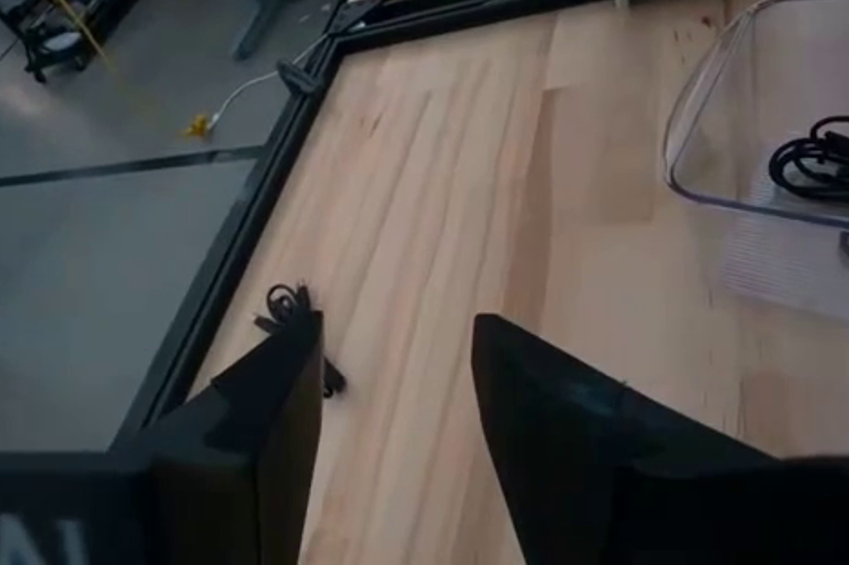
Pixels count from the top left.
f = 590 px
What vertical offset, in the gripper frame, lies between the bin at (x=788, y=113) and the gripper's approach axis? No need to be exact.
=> 3 millimetres up.
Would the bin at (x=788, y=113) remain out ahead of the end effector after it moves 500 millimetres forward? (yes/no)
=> No.
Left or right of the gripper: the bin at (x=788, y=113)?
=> Right.
